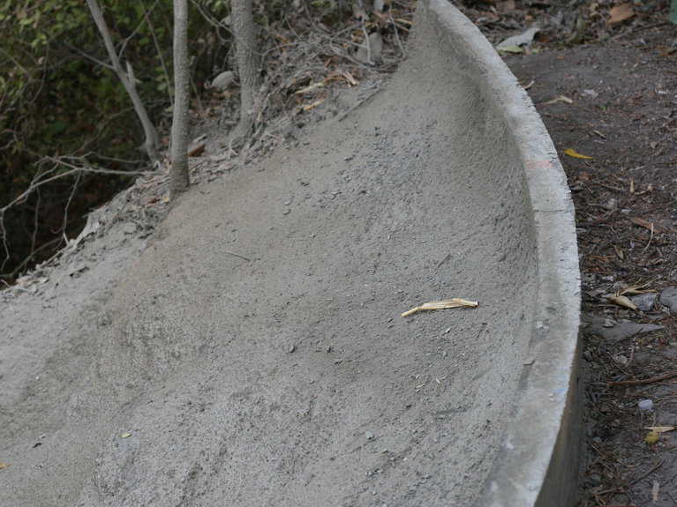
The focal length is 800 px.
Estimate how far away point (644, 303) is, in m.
2.58
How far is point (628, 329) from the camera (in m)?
2.52
